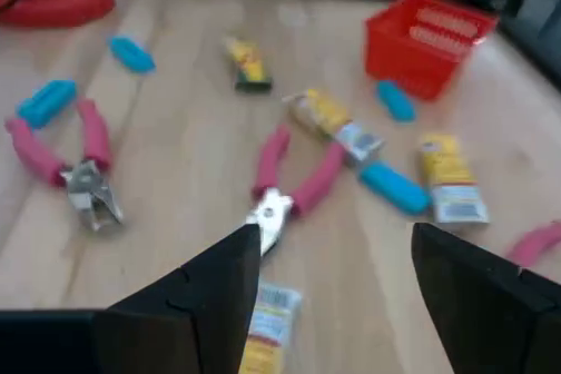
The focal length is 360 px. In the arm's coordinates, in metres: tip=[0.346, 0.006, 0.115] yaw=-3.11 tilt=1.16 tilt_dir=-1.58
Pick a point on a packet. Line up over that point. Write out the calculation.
Packet: pixel (266, 330)
Spot straight below the gripper: (298, 369)
Gap right in the image ≈ -0.019 m
Gap up in the image ≈ 0.015 m
Image right, in the arm's axes = (cos(yaw), sin(yaw)) = (cos(-3.11), sin(-3.11)) = (-1.000, -0.032)
Image up, in the arm's axes = (-sin(yaw), cos(yaw)) = (0.032, -1.000)
Move = gap right × image right + gap up × image up = -0.019 × (-1.000, -0.032) + 0.015 × (0.032, -1.000) = (0.019, -0.014) m
Goal = tip + move = (0.346, 0.006) + (0.019, -0.014) = (0.365, -0.008) m
Length of the move = √(0.019² + (-0.014)²) = 0.024 m
Lined up before moving (within 0.02 m)? 0.024 ≥ 0.02, so no
